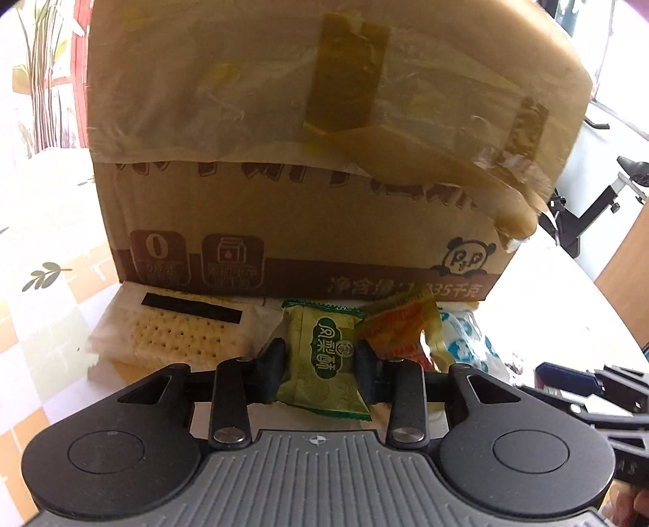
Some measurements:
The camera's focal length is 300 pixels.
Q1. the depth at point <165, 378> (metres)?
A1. It's roughly 0.084m from the lens.

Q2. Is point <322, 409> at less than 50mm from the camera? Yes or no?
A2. No.

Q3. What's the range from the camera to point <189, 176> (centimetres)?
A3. 12.6cm.

